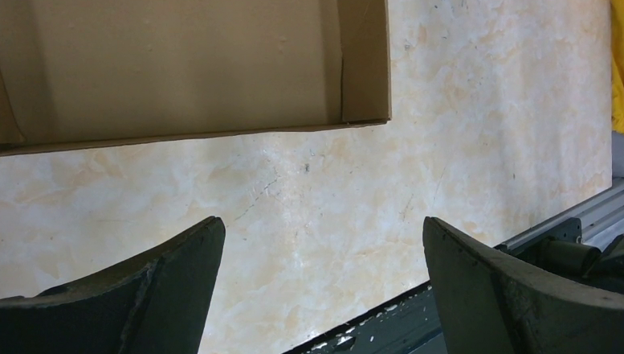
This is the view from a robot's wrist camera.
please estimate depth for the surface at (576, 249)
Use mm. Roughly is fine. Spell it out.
Four hundred fifty-five millimetres.
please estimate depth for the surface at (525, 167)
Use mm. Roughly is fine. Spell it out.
Four hundred seventy-five millimetres.
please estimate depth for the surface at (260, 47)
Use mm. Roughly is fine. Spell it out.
Two hundred ninety-one millimetres.
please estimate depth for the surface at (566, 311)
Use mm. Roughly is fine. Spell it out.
Sixty millimetres.
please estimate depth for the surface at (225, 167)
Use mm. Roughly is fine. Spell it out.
Two hundred eighty-six millimetres.
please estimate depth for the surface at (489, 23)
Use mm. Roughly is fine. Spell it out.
Four hundred nineteen millimetres.
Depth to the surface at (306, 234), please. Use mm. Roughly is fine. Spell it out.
Three hundred twenty-four millimetres.
